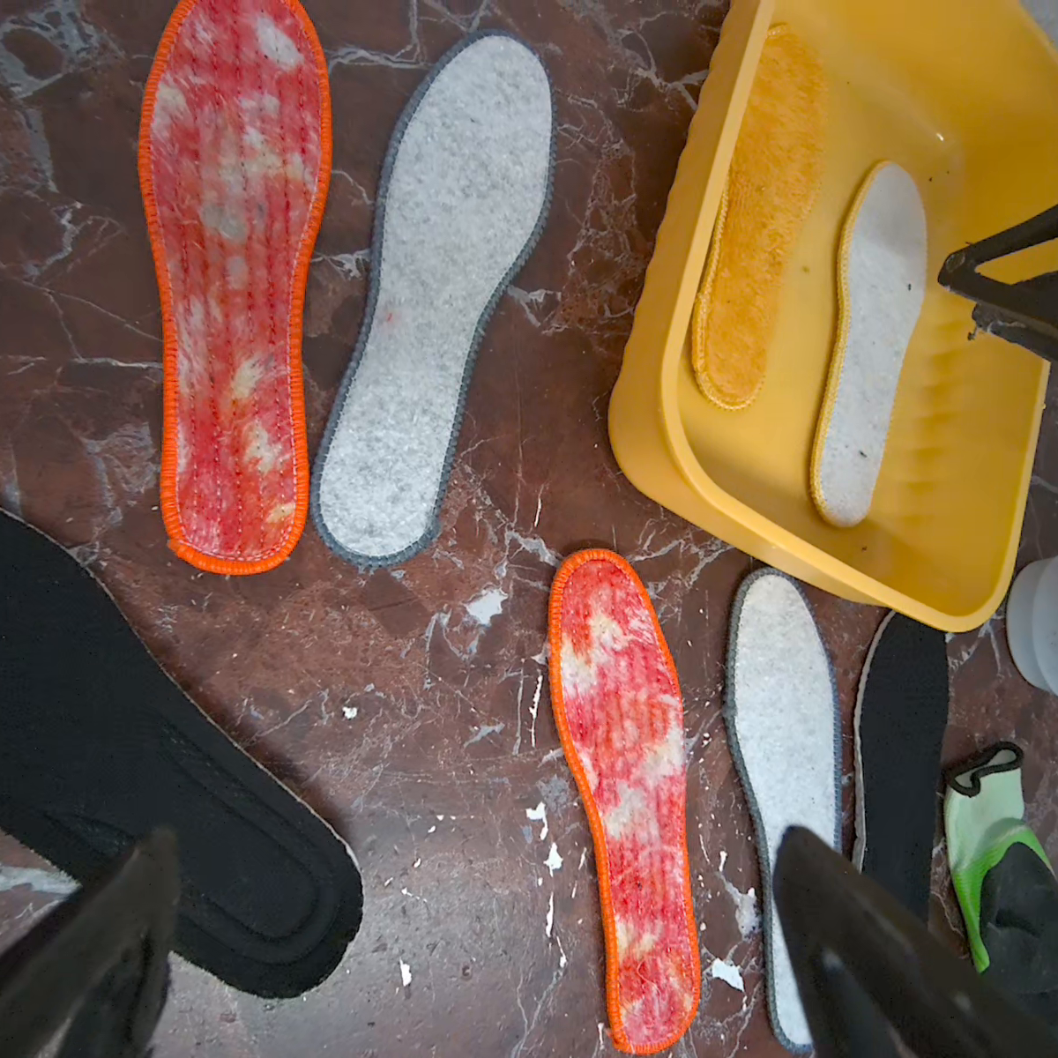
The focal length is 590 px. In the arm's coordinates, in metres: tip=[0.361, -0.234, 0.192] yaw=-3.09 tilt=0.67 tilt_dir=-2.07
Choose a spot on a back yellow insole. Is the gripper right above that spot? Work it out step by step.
Back yellow insole: pixel (772, 174)
Going straight down, the gripper lands at: (321, 685)
Offset right in the picture ≈ 0.253 m
Offset up in the picture ≈ 0.268 m
Picture right, in the arm's axes = (cos(yaw), sin(yaw)) = (cos(-3.09), sin(-3.09)) = (-0.999, -0.052)
Picture up, in the arm's axes = (-sin(yaw), cos(yaw)) = (0.052, -0.999)
Move = offset right * picture right + offset up * picture up = 0.253 * (-0.999, -0.052) + 0.268 * (0.052, -0.999) = (-0.239, -0.281) m
Target = tip + move = (0.361, -0.234) + (-0.239, -0.281) = (0.122, -0.515) m
Distance to move = sqrt((-0.239)^2 + (-0.281)^2) = 0.369 m
Lined up (within 0.02 m)? 0.369 >= 0.02, so no
